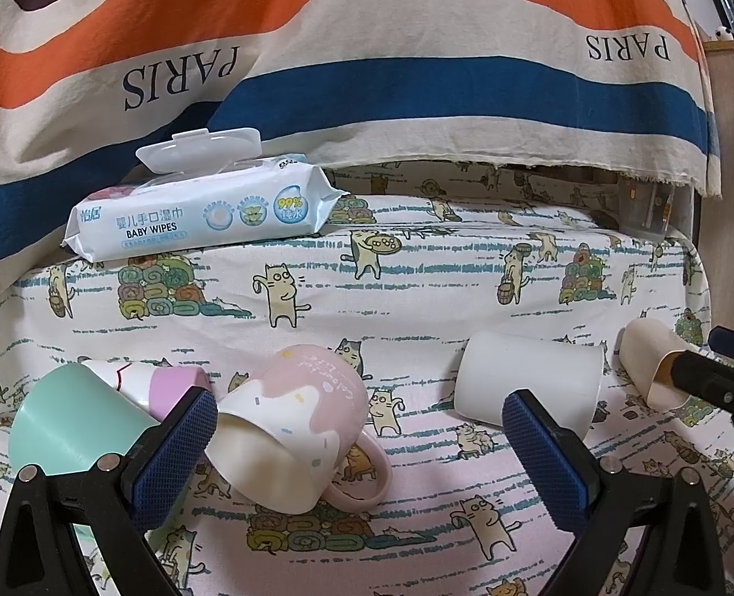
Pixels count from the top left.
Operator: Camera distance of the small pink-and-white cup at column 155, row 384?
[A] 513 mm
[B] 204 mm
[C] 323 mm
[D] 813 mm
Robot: [B]
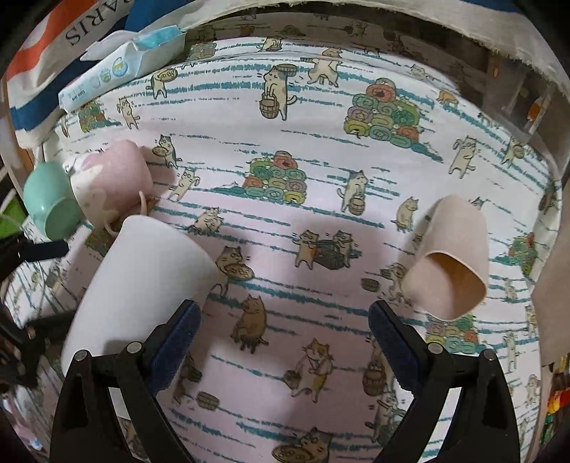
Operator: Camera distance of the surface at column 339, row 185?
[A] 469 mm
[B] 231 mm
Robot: [B]
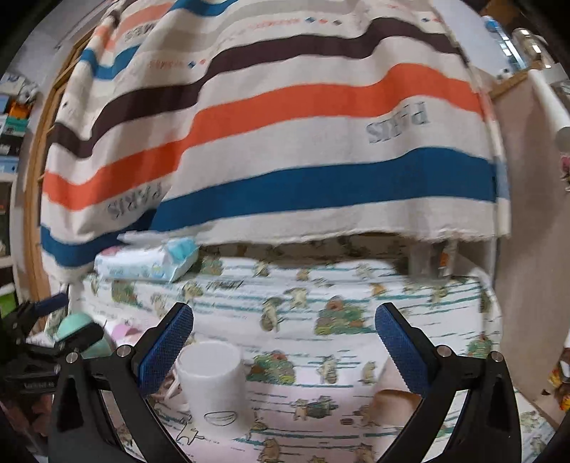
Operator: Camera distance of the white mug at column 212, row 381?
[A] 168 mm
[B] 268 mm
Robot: [A]
